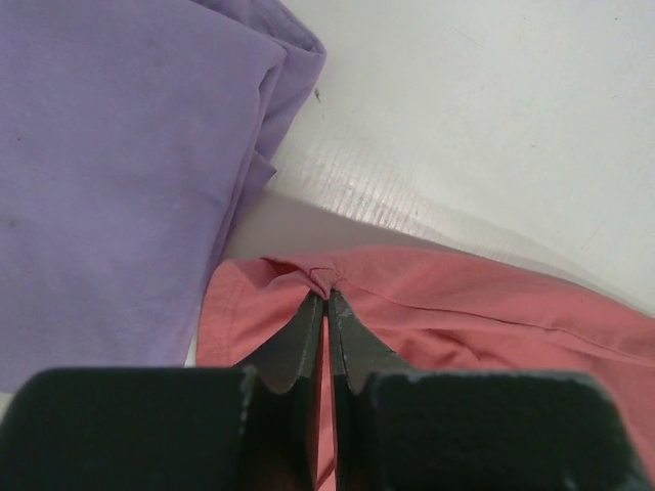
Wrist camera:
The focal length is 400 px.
Query: The surface at x=444, y=87 nearer to the lens than the surface at x=352, y=376? True or false?
Result: False
Query: Depth reading at the surface at x=153, y=34? Answer in a sentence.
Result: From the viewpoint of this photo, the surface at x=153, y=34 is 17.5cm away.
Query: Quick one: depth of the surface at x=464, y=347? Answer in a sentence.
Result: The camera depth at the surface at x=464, y=347 is 25.6cm.
Query: Which is nearer to the camera, would you say: the surface at x=82, y=83 or the surface at x=403, y=126? Answer in a sentence.
Result: Comparing how far the surface at x=82, y=83 and the surface at x=403, y=126 are from the camera, the nearer is the surface at x=82, y=83.
Query: Tell me the distance from the camera to the surface at x=269, y=59. Answer in a sentence.
Result: The camera's distance to the surface at x=269, y=59 comes out to 18.4cm.
